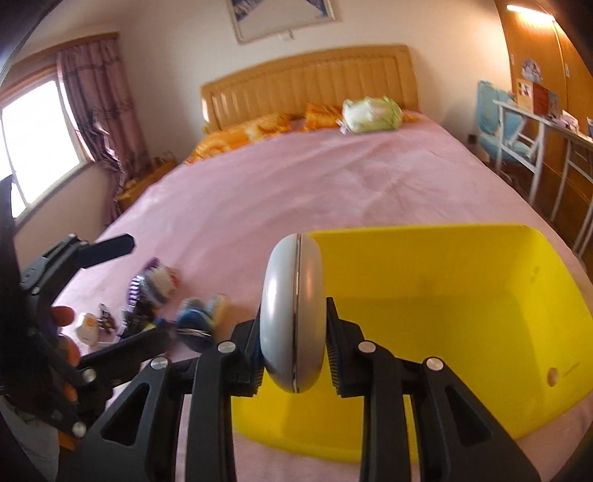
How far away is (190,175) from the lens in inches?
45.22

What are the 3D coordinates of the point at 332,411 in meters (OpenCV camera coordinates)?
(0.037, 0.183, 0.202)

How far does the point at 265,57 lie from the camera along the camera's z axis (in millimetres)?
1357

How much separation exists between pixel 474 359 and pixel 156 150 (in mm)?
2923

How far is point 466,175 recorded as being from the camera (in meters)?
0.53

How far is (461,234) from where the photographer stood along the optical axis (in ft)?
0.72

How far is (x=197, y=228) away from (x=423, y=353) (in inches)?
23.40

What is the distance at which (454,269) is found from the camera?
0.823 feet

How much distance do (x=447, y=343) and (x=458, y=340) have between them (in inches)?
0.66

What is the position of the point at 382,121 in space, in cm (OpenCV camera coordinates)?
(42.1, -63.6, 96.8)

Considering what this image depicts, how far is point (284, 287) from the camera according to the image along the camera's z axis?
0.265 feet

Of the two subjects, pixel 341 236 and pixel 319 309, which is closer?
pixel 319 309

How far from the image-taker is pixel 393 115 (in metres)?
0.95

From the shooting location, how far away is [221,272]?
1.369 feet

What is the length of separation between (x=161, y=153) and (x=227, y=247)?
239.8 centimetres

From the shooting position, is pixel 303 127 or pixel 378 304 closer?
pixel 378 304

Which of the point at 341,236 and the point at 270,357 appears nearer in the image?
the point at 270,357
